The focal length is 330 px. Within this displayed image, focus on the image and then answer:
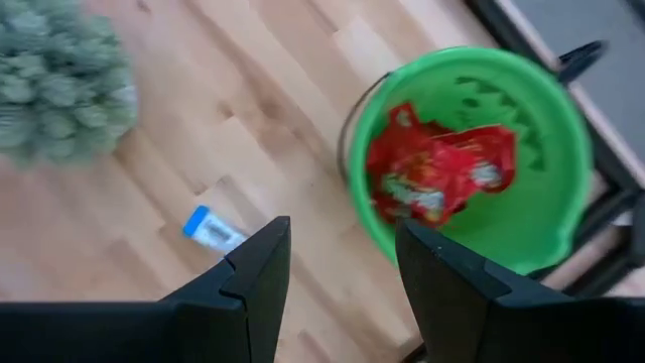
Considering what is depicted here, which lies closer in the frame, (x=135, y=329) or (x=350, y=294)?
(x=135, y=329)

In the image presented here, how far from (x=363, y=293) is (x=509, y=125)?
219 mm

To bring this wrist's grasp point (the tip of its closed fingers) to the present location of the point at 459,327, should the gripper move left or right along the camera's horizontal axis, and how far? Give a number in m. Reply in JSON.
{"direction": "right", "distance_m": 0.020}

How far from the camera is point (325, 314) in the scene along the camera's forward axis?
35.5 cm

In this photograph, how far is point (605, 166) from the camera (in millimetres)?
344

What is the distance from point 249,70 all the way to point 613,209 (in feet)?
1.355

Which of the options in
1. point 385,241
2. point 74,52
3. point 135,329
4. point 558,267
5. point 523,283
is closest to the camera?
point 135,329

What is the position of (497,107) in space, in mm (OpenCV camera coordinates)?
(147, -60, 269)

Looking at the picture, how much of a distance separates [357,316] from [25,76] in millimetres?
353

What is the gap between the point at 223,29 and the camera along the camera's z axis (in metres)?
0.352

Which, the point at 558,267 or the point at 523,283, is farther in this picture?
the point at 558,267

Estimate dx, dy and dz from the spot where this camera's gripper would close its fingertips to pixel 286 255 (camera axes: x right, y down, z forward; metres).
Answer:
(-0.020, 0.003, -0.018)

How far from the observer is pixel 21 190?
0.348 metres

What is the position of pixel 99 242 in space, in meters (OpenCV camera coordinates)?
(-0.238, 0.068, 0.350)

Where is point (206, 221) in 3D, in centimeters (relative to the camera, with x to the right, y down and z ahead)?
(-11.9, 4.3, 34.3)

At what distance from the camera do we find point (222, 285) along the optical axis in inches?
2.44

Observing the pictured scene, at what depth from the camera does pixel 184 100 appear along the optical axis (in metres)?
0.351

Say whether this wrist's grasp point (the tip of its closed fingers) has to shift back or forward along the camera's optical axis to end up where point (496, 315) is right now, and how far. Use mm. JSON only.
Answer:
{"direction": "back", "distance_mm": 50}

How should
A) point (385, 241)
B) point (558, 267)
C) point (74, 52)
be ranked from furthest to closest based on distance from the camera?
point (558, 267) → point (74, 52) → point (385, 241)

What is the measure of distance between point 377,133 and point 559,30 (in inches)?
11.12

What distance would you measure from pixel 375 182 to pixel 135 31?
0.992 ft

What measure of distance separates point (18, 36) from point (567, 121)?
1.263 ft

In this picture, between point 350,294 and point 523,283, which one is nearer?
point 523,283

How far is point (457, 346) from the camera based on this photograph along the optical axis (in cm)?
7.2

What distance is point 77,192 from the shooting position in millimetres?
349

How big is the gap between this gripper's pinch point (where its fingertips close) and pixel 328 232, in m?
0.248

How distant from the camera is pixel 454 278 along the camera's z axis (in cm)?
7.2
